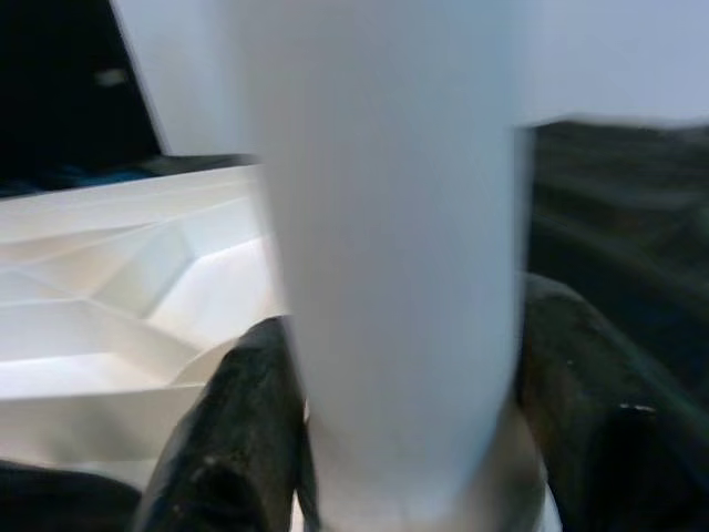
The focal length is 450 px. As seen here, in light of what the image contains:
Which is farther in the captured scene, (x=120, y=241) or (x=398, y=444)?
(x=120, y=241)

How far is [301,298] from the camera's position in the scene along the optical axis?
61 millimetres

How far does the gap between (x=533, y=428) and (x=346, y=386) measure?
29 mm

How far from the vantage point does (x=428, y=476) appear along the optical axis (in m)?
0.066

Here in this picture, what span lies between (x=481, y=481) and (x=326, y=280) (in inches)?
1.58

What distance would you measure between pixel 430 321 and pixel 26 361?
0.777 ft

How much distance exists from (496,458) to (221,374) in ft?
0.144

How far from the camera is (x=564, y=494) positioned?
6.1 centimetres

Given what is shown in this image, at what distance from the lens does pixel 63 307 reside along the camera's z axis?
23.0 cm

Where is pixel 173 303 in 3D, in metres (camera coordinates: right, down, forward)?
(-0.100, 0.024, 0.250)

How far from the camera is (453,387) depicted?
0.202ft

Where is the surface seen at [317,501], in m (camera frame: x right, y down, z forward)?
(-0.006, 0.038, 0.070)

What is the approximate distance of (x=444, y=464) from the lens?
65 millimetres

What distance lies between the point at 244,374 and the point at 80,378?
0.181 meters

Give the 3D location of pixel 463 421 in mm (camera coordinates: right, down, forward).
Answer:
(16, 23, 64)

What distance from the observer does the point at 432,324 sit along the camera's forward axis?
0.188 ft

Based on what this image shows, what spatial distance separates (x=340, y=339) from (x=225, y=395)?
1.8 cm

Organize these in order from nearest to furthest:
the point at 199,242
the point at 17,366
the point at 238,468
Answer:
the point at 238,468
the point at 17,366
the point at 199,242

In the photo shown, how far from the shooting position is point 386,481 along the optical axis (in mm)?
67

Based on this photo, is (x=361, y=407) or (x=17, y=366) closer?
(x=361, y=407)

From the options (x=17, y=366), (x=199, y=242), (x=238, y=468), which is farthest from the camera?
(x=199, y=242)

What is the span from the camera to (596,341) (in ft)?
0.201

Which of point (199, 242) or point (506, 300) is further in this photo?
point (199, 242)
